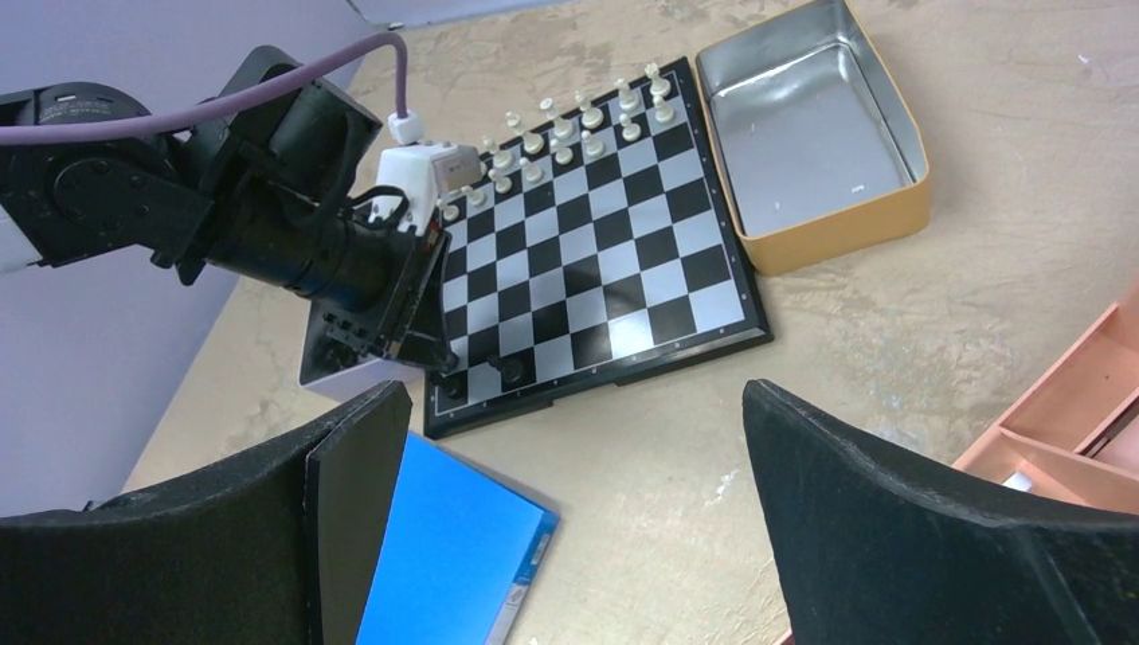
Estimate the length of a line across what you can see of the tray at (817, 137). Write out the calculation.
True size ≈ 13.2 cm
Opposite edges: (718, 161), (904, 104)
Size in pixels = √((904 − 718)² + (161 − 104)²) = 195 px
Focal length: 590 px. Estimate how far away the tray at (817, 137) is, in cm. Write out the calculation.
Depth = focal length × true size ÷ size in pixels = 590 × 13.2 ÷ 195 = 39.9 cm
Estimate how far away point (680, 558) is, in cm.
35.8
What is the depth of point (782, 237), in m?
0.365
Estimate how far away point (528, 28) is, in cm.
67.0
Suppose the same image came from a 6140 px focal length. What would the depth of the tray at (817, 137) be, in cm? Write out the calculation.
Depth = focal length × true size ÷ size in pixels = 6140 × 13.2 ÷ 195 = 415.6 cm
